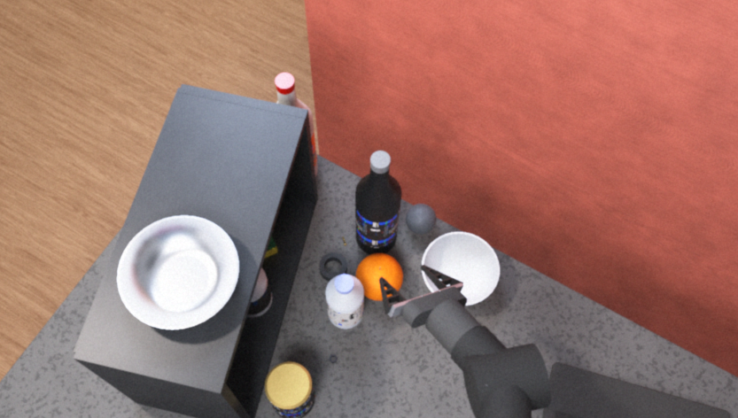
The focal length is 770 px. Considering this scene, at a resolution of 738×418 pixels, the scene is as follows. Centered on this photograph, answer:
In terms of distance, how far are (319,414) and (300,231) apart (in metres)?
0.33

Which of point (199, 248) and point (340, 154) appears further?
point (340, 154)

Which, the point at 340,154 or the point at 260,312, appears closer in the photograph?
the point at 260,312

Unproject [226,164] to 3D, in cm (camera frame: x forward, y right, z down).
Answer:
(112.6, -20.9, -6.6)

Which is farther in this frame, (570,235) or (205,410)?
(570,235)

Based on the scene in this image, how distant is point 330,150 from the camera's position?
89.23 inches

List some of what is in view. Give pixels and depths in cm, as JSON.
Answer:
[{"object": "ball", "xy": [421, 219], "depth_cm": 138.1}, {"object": "bottle", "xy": [345, 301], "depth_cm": 124.2}]

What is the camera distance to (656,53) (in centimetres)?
127.3

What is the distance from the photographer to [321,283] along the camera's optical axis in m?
1.39

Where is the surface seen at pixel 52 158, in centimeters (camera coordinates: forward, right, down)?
(242.3, -99.9, -16.1)

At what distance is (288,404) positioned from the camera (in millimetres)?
1187

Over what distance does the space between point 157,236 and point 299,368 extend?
1.053ft

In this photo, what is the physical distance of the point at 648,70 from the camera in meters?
1.31

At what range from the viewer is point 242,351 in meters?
1.32

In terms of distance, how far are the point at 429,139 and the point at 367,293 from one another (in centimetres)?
67.8

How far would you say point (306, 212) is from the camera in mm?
1426

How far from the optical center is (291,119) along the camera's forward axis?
3.805 ft

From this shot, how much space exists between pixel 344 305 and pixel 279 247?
21.2 cm
